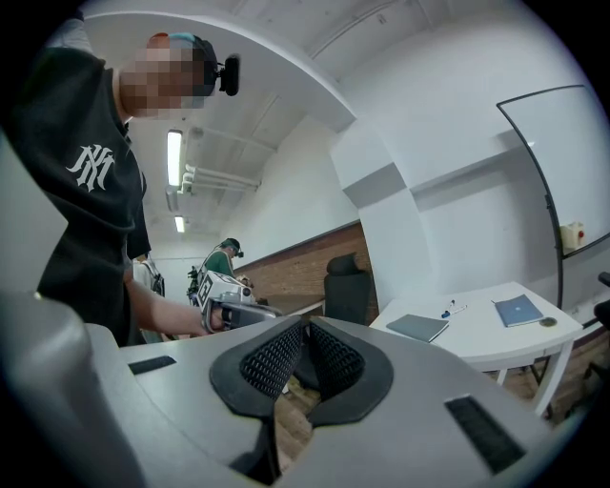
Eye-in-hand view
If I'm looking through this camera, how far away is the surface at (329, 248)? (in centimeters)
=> 153.1 cm
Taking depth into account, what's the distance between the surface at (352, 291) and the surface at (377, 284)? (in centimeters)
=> 19.6 cm
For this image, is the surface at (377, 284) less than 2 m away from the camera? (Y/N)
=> Y
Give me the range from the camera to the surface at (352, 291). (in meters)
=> 1.023 m
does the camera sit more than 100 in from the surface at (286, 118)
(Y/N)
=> N
